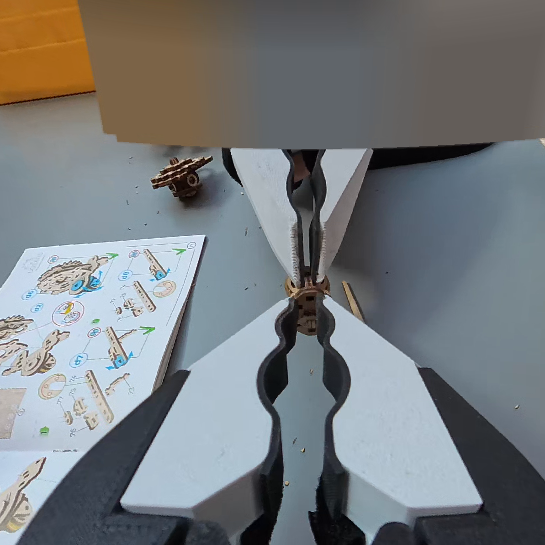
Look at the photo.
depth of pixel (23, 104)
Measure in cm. 52.2 cm
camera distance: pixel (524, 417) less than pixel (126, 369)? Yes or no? Yes
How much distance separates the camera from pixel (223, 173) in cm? 33.3 cm
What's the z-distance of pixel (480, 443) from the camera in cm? 6.6 cm
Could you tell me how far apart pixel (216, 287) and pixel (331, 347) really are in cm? 15.1 cm
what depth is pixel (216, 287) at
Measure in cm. 24.2 cm
